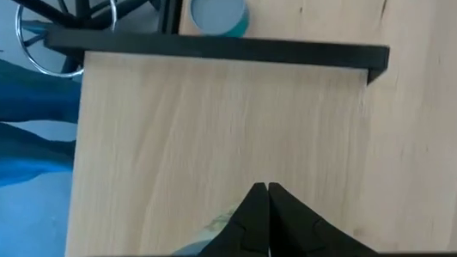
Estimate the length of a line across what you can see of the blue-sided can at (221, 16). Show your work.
Real size ≈ 6.3 cm
Opposite edges: (190, 16), (247, 16)
Size in pixels = 247 − 190 = 57 px
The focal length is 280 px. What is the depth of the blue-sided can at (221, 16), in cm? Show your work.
Depth = focal length × real size ÷ size in pixels = 280 × 6.3 ÷ 57 = 30.9 cm
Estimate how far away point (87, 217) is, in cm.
19.9
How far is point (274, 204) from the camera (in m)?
0.084
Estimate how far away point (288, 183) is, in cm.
17.2
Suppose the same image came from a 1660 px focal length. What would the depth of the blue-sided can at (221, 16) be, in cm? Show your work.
Depth = focal length × real size ÷ size in pixels = 1660 × 6.3 ÷ 57 = 183.5 cm
